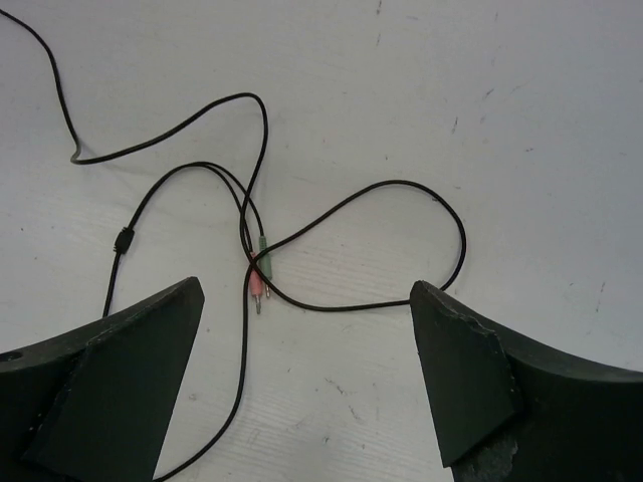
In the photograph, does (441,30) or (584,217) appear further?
(441,30)

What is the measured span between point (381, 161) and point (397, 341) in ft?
0.467

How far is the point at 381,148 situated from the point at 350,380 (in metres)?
0.182

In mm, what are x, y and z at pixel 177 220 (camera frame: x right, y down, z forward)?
(-114, -21, 310)

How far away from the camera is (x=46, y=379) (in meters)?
0.067

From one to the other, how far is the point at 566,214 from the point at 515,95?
10.8 centimetres

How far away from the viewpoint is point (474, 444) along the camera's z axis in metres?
0.090

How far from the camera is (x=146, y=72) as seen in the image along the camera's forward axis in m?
0.340

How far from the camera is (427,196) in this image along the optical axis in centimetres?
31.1

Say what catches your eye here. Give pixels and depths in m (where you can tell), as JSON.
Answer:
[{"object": "cord", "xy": [402, 182]}, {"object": "pink plug", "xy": [256, 289], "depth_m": 0.291}, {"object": "green plug", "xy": [265, 268], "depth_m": 0.296}]

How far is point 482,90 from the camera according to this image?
0.331 meters

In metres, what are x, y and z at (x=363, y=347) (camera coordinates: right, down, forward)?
(0.030, 0.073, 0.285)

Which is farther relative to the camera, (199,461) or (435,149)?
(435,149)

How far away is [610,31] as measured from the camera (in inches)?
13.47

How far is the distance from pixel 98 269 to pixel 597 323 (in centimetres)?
37.8

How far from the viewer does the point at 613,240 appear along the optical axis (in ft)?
0.985

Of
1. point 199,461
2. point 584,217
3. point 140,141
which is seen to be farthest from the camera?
point 140,141

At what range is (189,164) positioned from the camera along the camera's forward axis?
12.48 inches
